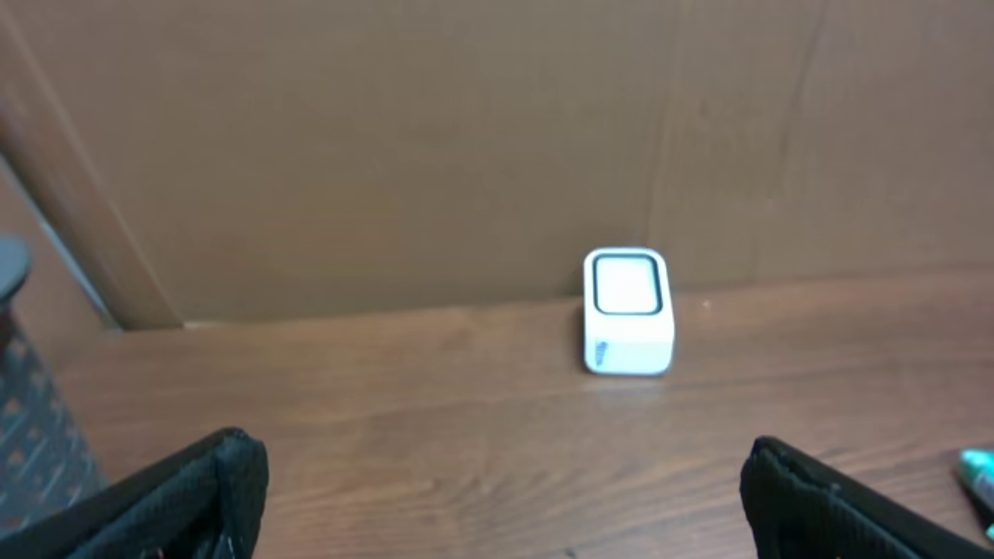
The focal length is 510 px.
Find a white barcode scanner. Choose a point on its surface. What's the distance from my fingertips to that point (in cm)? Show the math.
Where the fingertips would meet: pixel (494, 459), depth ≈ 9.5 cm
White barcode scanner: pixel (629, 326), depth ≈ 51.9 cm
Forward = object depth − fingertip depth = 51.9 − 9.5 = 42.4 cm
Right of the fingertips ≈ 13.5 cm
Down from the fingertips ≈ 1.3 cm
Distance = √(forward² + right² + down²) = √(42.4² + 13.5² + 1.3²) = 44.5 cm
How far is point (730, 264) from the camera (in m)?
0.65
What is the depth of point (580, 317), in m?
0.63
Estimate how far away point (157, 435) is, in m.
0.52
